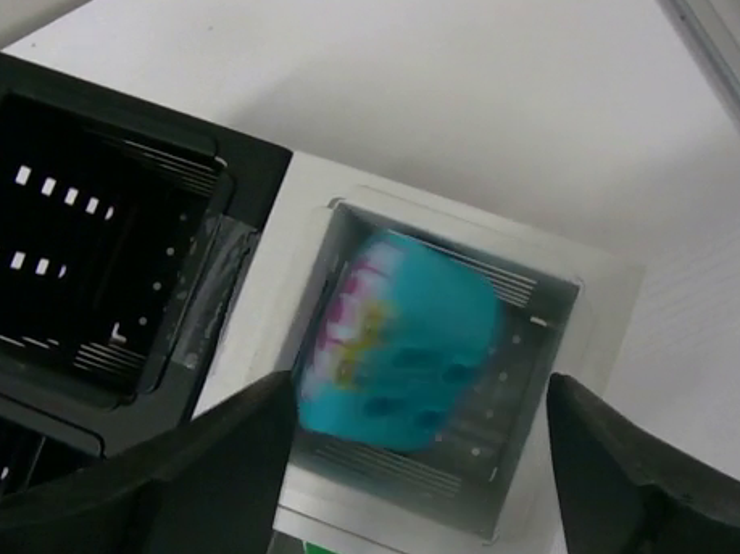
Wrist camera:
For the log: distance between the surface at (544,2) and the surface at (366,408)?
24.8 cm

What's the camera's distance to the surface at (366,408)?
17.2 cm

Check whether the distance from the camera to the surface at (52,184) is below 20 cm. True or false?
false

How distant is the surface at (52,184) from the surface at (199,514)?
18.4 cm

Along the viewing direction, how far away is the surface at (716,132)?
29.5 cm

